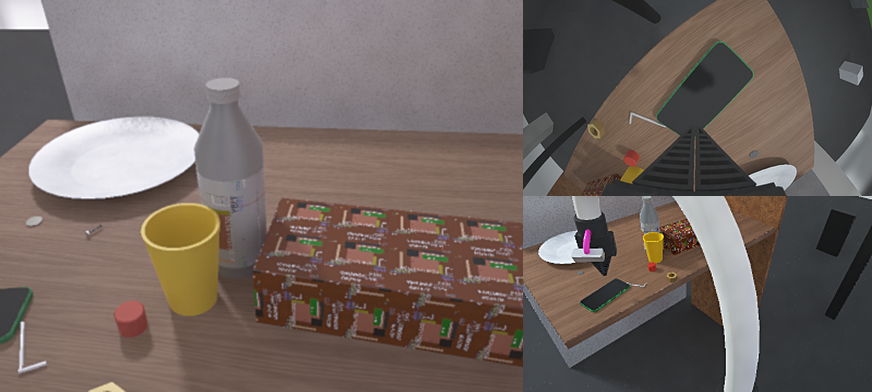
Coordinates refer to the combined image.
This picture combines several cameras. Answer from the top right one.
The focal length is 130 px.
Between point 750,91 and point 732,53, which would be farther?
point 750,91

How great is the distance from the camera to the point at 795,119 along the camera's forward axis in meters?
0.20

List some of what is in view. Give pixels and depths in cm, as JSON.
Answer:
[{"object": "phone", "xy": [706, 89], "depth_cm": 17.1}, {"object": "cylinder", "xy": [631, 158], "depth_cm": 20.2}, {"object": "hex key", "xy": [644, 118], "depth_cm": 19.0}, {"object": "coin", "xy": [754, 154], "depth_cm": 22.6}, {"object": "nut", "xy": [598, 128], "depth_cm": 18.7}]

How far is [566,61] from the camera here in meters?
0.93

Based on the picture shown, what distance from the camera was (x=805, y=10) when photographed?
2.635 ft

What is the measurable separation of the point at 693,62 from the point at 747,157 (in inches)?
8.28

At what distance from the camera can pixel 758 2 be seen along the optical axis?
134 millimetres

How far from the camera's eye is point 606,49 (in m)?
0.95

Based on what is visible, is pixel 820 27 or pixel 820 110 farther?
pixel 820 110

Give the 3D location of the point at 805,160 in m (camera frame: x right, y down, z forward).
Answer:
(0.324, 0.187, 0.261)

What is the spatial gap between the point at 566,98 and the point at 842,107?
437.3cm

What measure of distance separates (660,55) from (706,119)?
0.367 feet

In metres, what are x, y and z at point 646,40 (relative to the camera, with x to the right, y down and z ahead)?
(-0.420, -0.481, 0.944)

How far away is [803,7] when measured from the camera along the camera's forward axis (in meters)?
0.79

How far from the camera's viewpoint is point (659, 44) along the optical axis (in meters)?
0.16

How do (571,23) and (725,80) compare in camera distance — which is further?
(571,23)

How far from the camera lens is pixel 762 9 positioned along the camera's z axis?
13.8 centimetres

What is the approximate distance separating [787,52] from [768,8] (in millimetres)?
74
